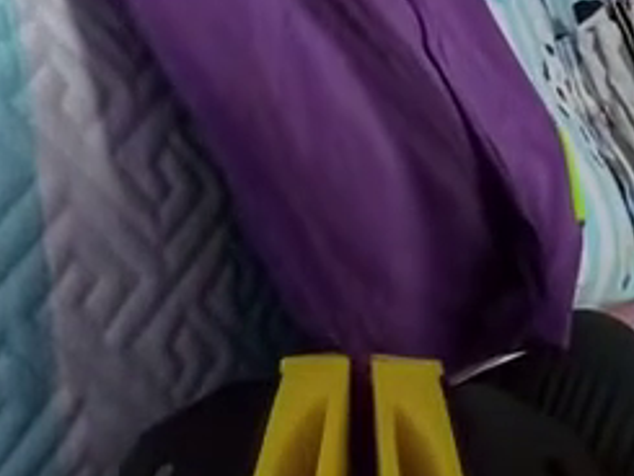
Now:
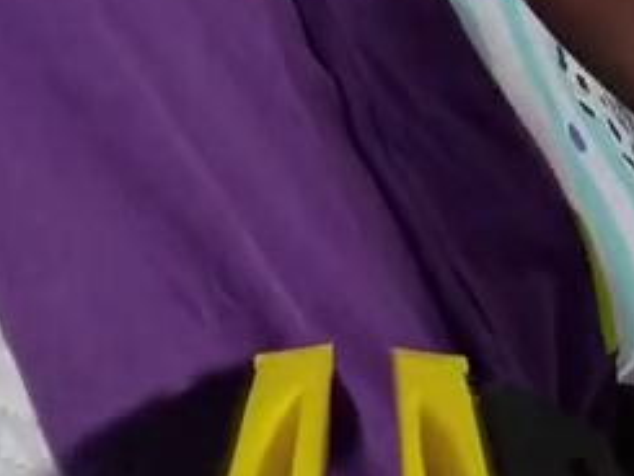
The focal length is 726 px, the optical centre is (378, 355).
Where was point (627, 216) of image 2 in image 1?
[593, 201]
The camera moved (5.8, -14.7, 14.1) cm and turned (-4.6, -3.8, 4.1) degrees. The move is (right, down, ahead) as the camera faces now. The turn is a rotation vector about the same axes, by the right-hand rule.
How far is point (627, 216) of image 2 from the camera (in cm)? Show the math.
In image 1: (593, 201)
Lens distortion: too large to triangulate
Estimated depth ≈ 62.7 cm
